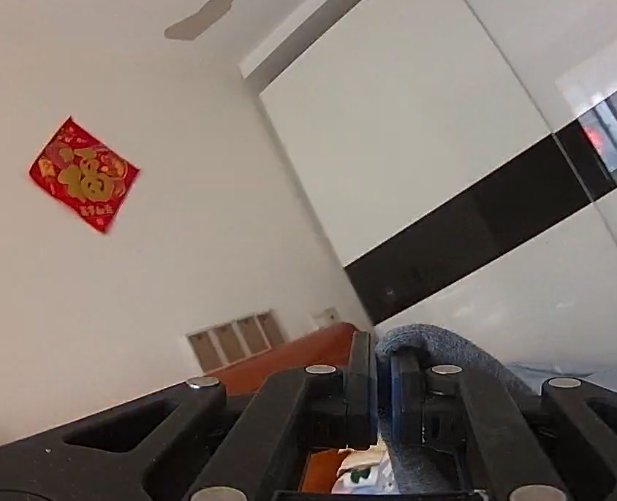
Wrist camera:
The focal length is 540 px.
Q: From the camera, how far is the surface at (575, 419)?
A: about 0.071 meters
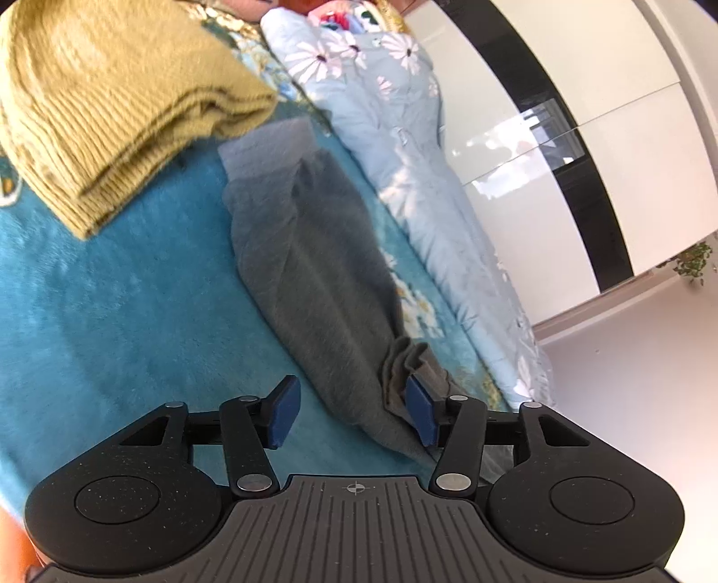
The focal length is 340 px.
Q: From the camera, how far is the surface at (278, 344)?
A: about 0.270 meters
